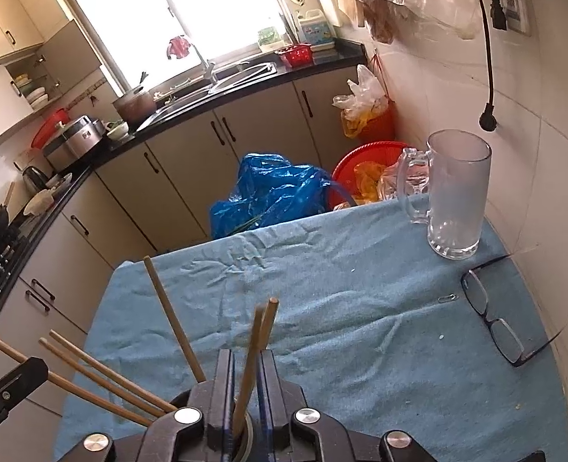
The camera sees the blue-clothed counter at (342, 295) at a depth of 36.0 centimetres.
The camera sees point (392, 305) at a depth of 32.8 centimetres.
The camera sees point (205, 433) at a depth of 6.6 centimetres.
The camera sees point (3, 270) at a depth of 75.0 centimetres.
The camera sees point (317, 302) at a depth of 36.2 centimetres.
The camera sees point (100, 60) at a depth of 134.7 centimetres.
